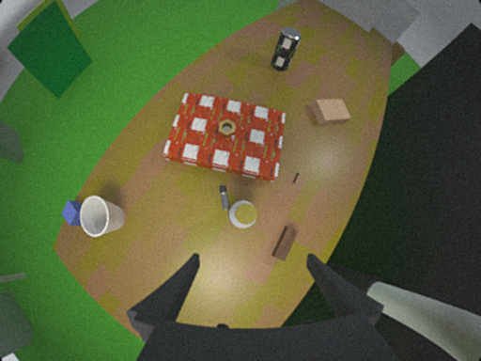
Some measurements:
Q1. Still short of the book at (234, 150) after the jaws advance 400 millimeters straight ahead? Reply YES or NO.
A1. NO

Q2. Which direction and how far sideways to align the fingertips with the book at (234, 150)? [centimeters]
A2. left 2.7

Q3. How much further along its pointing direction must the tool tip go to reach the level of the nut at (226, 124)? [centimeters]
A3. 24.3

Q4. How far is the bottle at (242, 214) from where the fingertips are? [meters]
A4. 0.117

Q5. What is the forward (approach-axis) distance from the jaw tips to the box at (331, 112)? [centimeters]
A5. 29.8

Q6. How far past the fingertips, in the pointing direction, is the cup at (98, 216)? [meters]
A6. 0.166

